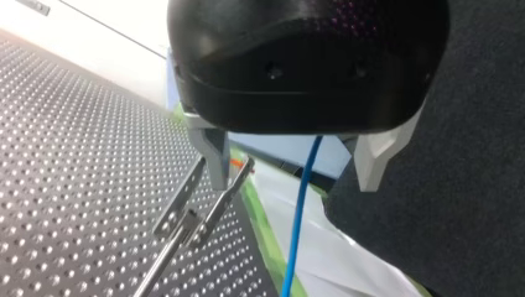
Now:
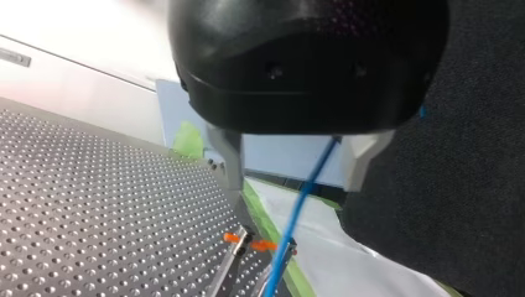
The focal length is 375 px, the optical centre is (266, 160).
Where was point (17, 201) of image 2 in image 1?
[17, 124]
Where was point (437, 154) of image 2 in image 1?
[426, 154]
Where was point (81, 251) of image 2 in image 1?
[68, 176]
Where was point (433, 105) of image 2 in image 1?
[430, 107]
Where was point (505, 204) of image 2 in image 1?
[483, 211]
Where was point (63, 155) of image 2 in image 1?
[67, 96]
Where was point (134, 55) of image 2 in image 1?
[150, 20]
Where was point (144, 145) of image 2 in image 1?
[145, 103]
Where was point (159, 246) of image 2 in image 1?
[142, 188]
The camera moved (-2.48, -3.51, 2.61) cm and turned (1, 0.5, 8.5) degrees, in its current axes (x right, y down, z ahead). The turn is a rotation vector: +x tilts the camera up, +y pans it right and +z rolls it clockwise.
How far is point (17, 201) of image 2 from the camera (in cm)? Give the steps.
In image 1: (17, 124)
Lens distortion: small
With the camera's turn undone = (17, 124) rotated by (-1, -0.5, -8.5) degrees = (10, 168)
Disparity in y = 168 − 201 = -33 px
Pixels from centre = 168 − 160 = 8 px
Depth = (focal length × move down − pixels from centre × move ahead) ÷ disparity = (375 × (-3.51) − 8 × 2.61) ÷ (-33) = (-1316.25 − 20.88) ÷ (-33) = -1337.13 ÷ (-33) = 40.5 cm
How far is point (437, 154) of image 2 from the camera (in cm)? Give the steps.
In image 1: (426, 154)
Lens distortion: small
With the camera's turn undone = (426, 154) rotated by (-1, -0.5, -8.5) degrees = (420, 137)
Disparity in x = 420 − 437 = -17 px
Pixels from centre = 420 − 266 = 154 px
Depth = (focal length × move right − pixels from centre × move ahead) ÷ disparity = (375 × (-2.48) − 154 × 2.61) ÷ (-17) = (-930 − 401.94) ÷ (-17) = -1331.94 ÷ (-17) = 78.3 cm
